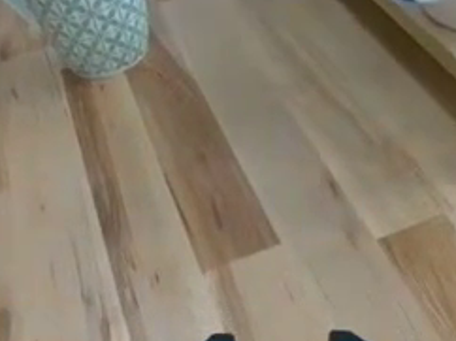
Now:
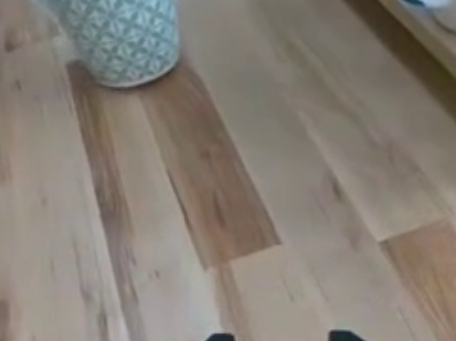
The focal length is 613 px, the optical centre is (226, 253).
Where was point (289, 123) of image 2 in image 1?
[284, 123]
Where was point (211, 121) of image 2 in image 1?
[207, 123]
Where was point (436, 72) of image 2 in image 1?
[430, 67]
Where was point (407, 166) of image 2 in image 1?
[404, 162]
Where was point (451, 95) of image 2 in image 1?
[445, 89]
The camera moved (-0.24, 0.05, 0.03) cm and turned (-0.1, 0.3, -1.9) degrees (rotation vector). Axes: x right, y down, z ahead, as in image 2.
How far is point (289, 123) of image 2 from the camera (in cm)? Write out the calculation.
Match in image 1: (284, 123)
Lens distortion: small
Without the rotation = (284, 123) rotated by (0.1, -0.3, 1.9) degrees = (285, 124)
Shift in x = 285 - 289 = -4 px, too small to triangulate
Depth: about 37.6 cm
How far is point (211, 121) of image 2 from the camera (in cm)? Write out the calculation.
Match in image 1: (207, 123)
Lens distortion: small
Without the rotation = (207, 123) rotated by (0.1, -0.3, 1.9) degrees = (208, 121)
Shift in x = 208 - 211 = -3 px, too small to triangulate
Depth: about 38.8 cm
